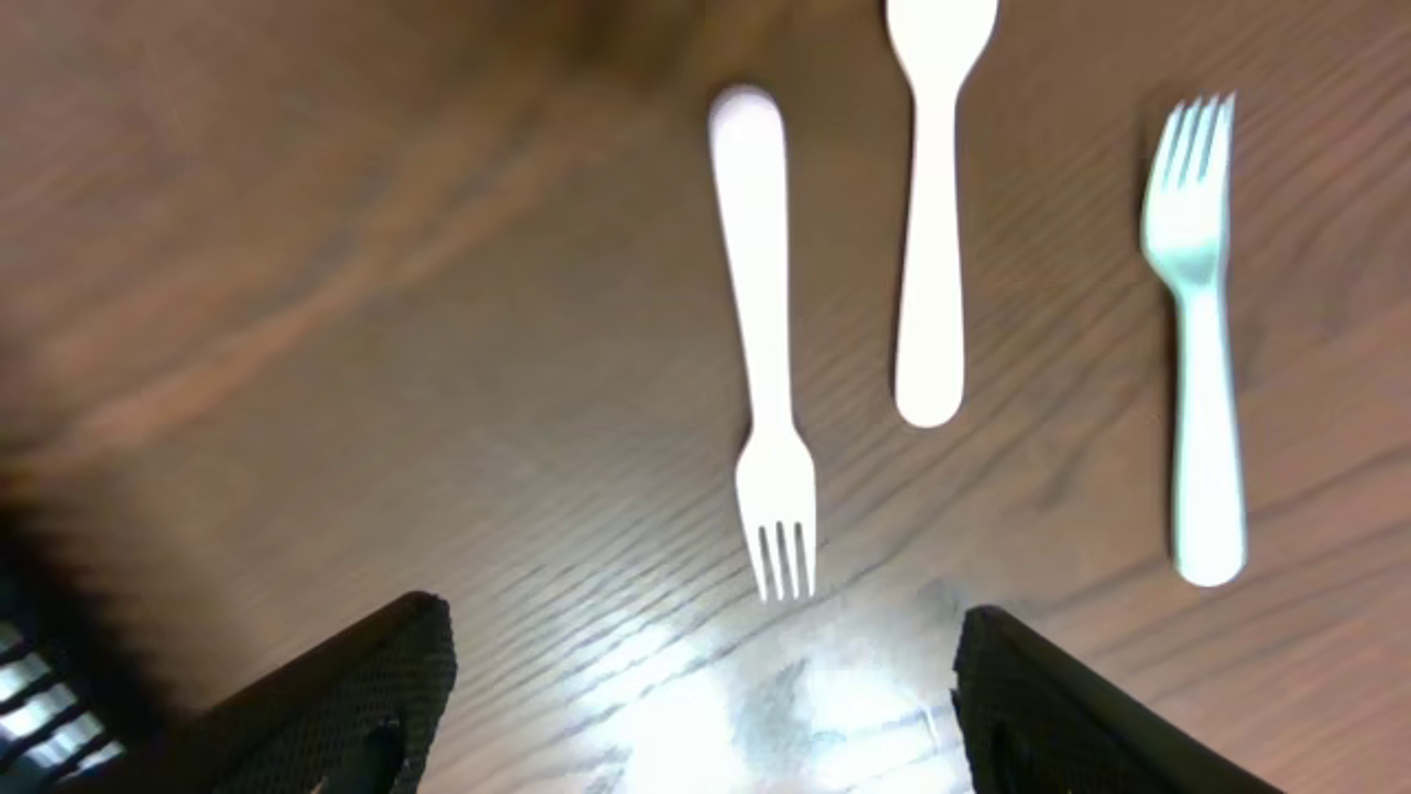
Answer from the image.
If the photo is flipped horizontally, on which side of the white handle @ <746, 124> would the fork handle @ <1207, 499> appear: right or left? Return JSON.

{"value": "left"}

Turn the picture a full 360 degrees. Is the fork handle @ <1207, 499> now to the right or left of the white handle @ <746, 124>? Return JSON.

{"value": "right"}

